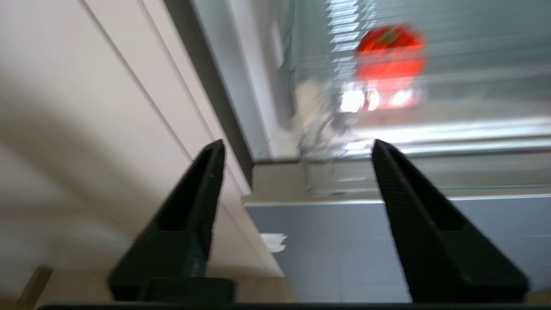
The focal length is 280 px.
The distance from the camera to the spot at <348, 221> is 37.6 centimetres.
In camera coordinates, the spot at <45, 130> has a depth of 38.0 centimetres.
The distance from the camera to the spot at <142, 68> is 28.9 centimetres.
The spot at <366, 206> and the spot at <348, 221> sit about 4.9 centimetres from each other.
